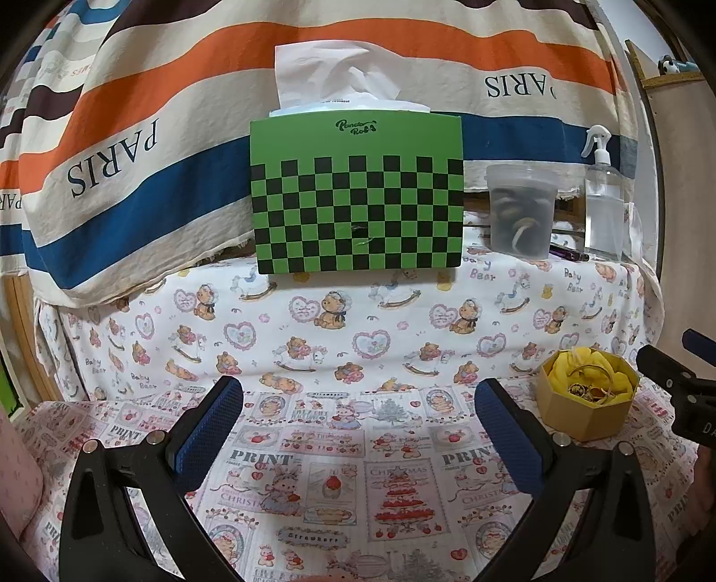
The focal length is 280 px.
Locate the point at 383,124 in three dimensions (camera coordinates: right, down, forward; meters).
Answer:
(0.021, -0.134, 0.182)

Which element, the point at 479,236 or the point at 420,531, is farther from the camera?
the point at 479,236

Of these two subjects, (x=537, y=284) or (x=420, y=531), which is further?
(x=537, y=284)

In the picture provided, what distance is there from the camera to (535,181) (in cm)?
22.8

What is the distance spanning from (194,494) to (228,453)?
0.053 m

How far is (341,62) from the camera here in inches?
8.05

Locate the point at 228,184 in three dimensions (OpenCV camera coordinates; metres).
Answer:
(-0.131, -0.117, 0.243)

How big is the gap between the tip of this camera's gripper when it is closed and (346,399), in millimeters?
161

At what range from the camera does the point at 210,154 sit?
0.217 metres

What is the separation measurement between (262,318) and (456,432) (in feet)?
0.695

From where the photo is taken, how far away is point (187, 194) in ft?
0.724

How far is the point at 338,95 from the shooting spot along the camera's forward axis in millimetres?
234

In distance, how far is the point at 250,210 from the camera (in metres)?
0.275

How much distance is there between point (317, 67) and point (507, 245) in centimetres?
28.5

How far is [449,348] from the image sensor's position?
0.888ft

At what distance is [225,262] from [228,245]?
0.021 metres

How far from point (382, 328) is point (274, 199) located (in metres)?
0.152

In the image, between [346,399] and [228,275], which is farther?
[346,399]

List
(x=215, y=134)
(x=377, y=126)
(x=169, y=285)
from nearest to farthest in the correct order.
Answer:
1. (x=377, y=126)
2. (x=215, y=134)
3. (x=169, y=285)

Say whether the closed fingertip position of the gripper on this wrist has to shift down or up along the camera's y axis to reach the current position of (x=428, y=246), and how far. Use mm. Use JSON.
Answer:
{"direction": "up", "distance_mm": 77}

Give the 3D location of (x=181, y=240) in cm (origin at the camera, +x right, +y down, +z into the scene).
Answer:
(-18.0, -6.0, 23.8)

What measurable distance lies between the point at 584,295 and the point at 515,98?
27.3 centimetres

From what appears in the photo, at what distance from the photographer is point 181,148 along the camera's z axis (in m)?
0.195

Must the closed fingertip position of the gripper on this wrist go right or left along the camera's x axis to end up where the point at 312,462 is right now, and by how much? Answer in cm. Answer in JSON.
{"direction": "left", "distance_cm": 3.5}

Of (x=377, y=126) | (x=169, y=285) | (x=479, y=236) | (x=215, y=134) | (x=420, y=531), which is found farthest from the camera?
(x=479, y=236)

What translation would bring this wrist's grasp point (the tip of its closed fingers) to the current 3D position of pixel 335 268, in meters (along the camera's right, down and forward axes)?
(-0.016, -0.059, 0.092)

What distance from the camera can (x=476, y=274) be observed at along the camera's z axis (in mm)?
249
